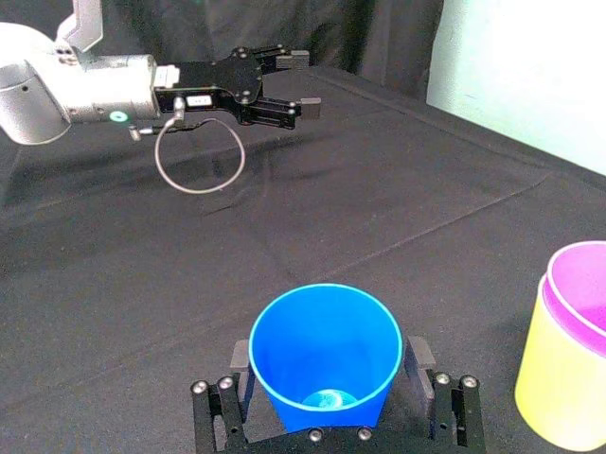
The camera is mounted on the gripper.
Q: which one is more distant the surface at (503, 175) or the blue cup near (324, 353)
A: The surface at (503, 175) is deeper.
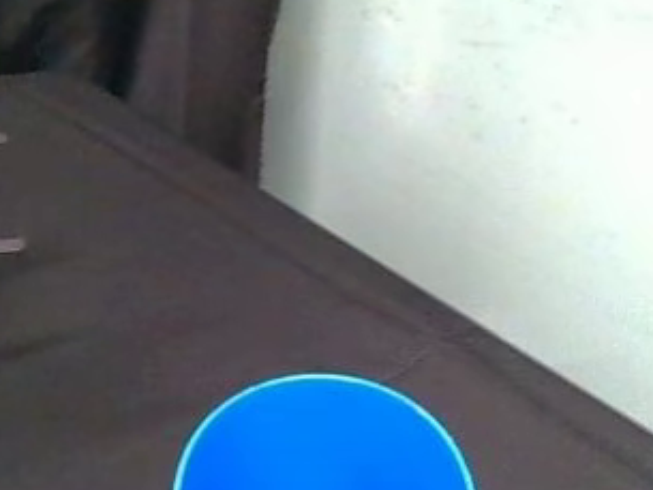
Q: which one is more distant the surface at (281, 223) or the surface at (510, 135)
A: The surface at (510, 135) is deeper.
